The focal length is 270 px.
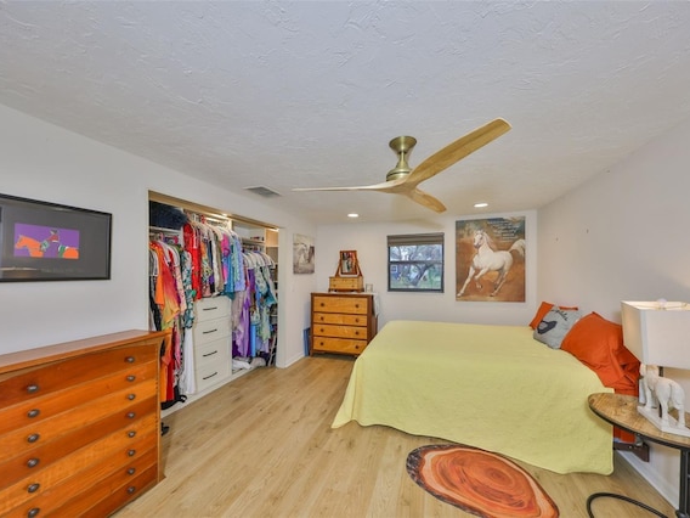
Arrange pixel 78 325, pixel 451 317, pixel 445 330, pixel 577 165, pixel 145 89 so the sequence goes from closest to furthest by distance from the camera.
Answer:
pixel 145 89 → pixel 78 325 → pixel 577 165 → pixel 445 330 → pixel 451 317

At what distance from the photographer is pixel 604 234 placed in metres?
2.13

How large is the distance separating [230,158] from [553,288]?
3.68 meters

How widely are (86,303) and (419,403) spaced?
2.45 m

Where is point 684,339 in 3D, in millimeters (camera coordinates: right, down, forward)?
(1551, 367, 1146)

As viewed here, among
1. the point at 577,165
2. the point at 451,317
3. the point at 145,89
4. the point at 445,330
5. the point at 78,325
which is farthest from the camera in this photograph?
the point at 451,317

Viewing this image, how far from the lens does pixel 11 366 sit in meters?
1.22

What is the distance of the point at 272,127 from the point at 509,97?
48.6 inches

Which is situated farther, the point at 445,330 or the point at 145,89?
the point at 445,330

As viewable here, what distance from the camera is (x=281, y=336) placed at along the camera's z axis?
388 centimetres

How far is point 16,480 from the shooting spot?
1235mm

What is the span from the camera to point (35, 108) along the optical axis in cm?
147

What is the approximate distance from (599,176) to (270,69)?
8.88 ft

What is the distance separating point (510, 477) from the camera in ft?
5.70

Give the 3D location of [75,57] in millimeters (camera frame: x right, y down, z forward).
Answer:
(-1035, -779, 1092)

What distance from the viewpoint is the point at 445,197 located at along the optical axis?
9.78ft

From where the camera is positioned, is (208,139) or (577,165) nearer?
(208,139)

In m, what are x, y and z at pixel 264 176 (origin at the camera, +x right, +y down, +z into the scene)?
(-0.70, -0.72, 2.39)

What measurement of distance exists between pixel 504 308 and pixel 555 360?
193 cm

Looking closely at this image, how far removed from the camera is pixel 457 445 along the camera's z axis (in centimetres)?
207

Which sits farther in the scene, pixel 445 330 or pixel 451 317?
pixel 451 317

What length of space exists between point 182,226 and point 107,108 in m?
1.47

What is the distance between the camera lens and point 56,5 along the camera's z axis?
877mm
